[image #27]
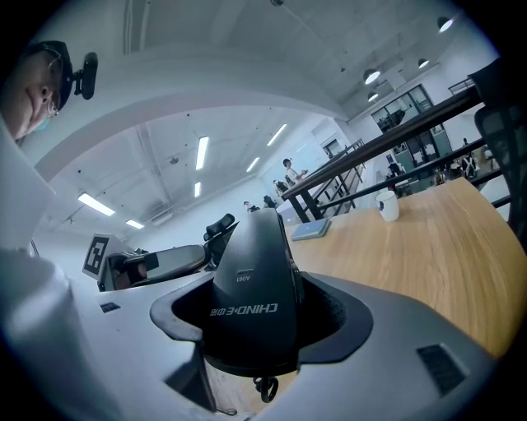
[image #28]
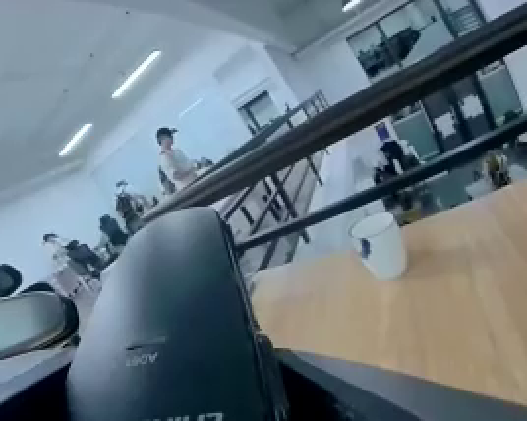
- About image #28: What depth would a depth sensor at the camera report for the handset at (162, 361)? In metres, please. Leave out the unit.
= 0.08
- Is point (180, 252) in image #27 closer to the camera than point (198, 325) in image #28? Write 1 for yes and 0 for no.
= 0
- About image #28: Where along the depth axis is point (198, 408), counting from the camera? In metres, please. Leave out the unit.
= 0.07
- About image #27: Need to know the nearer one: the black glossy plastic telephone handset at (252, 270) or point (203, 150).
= black glossy plastic telephone handset at (252, 270)
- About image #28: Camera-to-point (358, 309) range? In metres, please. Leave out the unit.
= 0.47
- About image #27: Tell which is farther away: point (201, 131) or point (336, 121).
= point (336, 121)
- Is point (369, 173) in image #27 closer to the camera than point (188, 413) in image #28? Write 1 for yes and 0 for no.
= 0
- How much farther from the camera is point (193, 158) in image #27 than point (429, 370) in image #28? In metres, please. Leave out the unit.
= 3.47
